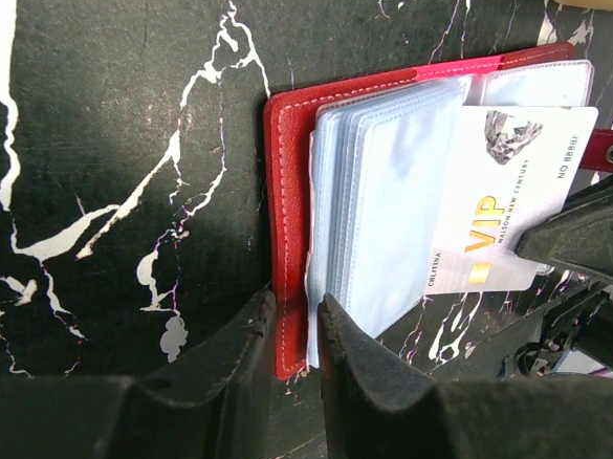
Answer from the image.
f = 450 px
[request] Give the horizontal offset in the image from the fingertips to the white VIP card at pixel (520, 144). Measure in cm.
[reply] right by 8.0 centimeters
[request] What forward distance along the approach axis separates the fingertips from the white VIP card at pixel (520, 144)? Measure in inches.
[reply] 1.9 inches
